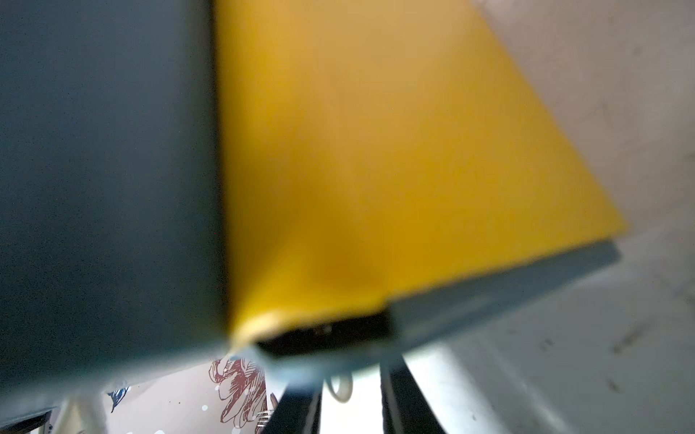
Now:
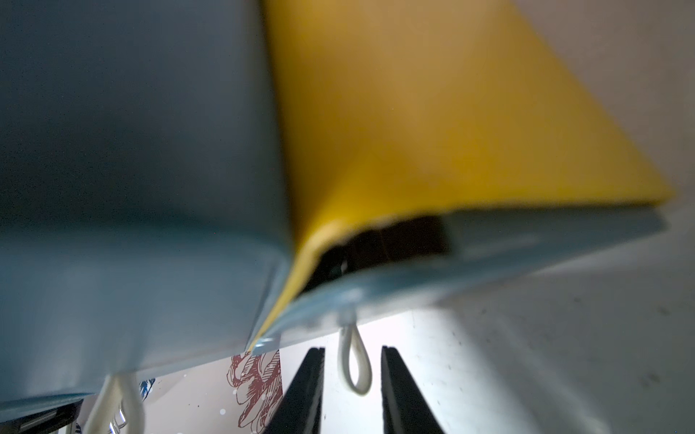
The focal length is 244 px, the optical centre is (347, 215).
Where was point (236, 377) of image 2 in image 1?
[218, 372]
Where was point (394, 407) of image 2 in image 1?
on the gripper
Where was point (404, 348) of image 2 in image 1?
hidden
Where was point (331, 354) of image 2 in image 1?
hidden
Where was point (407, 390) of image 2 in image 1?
on the gripper
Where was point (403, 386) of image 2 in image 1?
on the gripper
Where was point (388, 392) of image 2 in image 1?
on the gripper
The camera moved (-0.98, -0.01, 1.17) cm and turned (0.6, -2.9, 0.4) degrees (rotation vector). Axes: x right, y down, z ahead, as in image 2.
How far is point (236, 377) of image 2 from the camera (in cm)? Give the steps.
Match in image 1: (218, 372)
Lens distortion: small, but non-square pixels can throw off triangulation
Depth by eye ≈ 56.0 cm
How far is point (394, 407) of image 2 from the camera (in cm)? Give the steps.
Match in image 1: it moves with the camera, so can't triangulate
Depth by eye ≈ 6.6 cm
